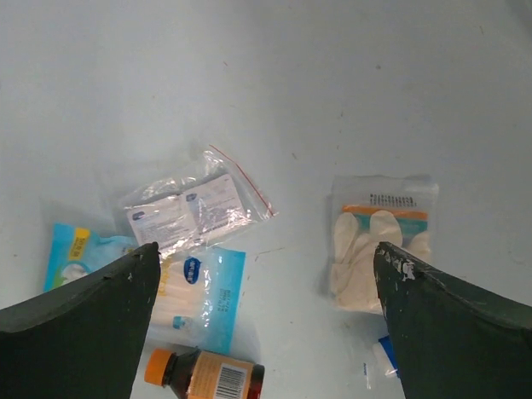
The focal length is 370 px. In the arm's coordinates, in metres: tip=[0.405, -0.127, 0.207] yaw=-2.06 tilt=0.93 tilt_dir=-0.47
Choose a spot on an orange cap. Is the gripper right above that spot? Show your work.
Orange cap: pixel (159, 357)
Where the gripper would land: (273, 238)
Error right in the image: about -0.098 m
Error up in the image: about -0.102 m
Image right, in the arm's axes = (cos(yaw), sin(yaw)) = (cos(-2.06), sin(-2.06)) = (-0.470, -0.883)
Image up, in the arm's axes = (-sin(yaw), cos(yaw)) = (0.883, -0.470)
Move = error right * image right + error up * image up = -0.098 * (-0.470, -0.883) + (-0.102) * (0.883, -0.470) = (-0.044, 0.134) m
Goal = tip + move = (0.405, -0.127) + (-0.044, 0.134) = (0.361, 0.007) m
Distance to move = sqrt((-0.044)^2 + 0.134^2) = 0.141 m
Lined up (within 0.02 m)? 0.141 >= 0.02, so no
